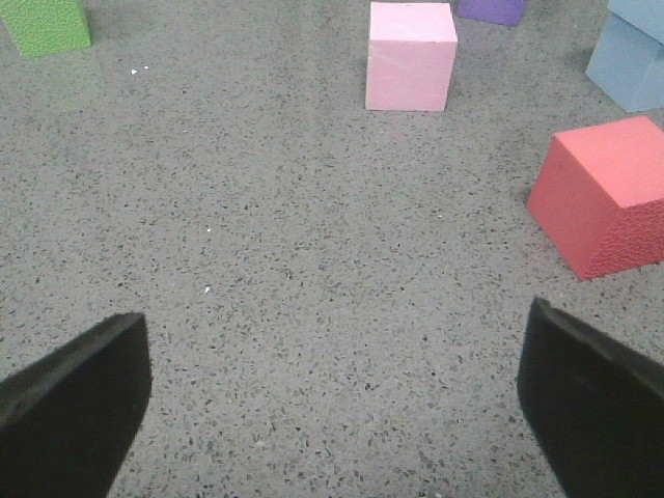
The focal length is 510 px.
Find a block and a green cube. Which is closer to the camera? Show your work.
Block: at (596, 199), depth: about 26.7 cm
Green cube: at (45, 26), depth: about 44.9 cm
Depths: 26.7 < 44.9
Closer to the camera: block
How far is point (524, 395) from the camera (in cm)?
9.5
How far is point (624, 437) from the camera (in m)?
0.07
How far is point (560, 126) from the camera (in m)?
0.39
